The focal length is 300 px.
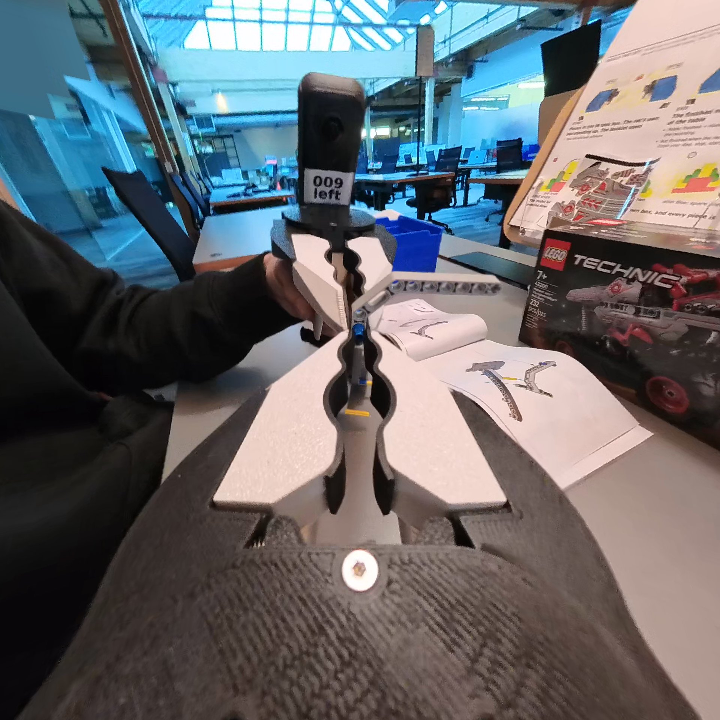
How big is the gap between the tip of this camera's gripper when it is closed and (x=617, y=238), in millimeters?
287

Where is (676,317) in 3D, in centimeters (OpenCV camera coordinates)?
(25.7, -3.4, 24.6)

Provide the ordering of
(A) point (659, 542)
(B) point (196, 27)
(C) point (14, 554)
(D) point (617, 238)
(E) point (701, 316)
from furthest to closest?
1. (B) point (196, 27)
2. (D) point (617, 238)
3. (E) point (701, 316)
4. (A) point (659, 542)
5. (C) point (14, 554)

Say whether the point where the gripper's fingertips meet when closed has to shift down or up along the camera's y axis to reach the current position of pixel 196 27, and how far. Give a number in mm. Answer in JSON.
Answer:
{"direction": "up", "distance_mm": 5047}

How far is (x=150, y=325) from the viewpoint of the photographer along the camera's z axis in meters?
0.319

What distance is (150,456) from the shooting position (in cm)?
27.2

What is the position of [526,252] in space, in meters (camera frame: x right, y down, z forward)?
(1.504, -0.975, 2.732)

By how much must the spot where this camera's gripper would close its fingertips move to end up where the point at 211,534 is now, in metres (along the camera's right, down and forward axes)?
(-0.029, 0.048, -0.095)

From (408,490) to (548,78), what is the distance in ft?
7.704

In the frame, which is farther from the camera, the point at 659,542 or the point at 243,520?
the point at 659,542

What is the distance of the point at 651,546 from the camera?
191mm

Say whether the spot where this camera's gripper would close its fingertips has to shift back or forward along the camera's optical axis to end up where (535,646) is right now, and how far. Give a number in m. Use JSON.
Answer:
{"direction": "back", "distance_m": 0.111}

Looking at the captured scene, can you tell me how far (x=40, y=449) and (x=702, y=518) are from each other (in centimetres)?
46.9

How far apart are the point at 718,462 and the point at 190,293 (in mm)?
492

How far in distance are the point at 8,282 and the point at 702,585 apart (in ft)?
1.744

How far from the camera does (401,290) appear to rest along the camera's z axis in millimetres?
140

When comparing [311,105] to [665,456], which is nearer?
[311,105]

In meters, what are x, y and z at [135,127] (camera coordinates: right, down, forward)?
(-3.716, -3.846, 4.993)

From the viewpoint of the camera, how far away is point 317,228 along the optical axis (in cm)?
22.2

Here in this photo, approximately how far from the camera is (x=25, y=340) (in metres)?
0.229

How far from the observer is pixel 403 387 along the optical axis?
0.315 ft

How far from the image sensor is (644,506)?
0.213m

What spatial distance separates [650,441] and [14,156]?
594.7cm

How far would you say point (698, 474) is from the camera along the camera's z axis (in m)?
0.229

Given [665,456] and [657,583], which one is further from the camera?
[665,456]

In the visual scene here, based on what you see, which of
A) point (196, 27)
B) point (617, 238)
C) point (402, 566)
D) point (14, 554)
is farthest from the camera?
point (196, 27)

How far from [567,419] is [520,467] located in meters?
0.237
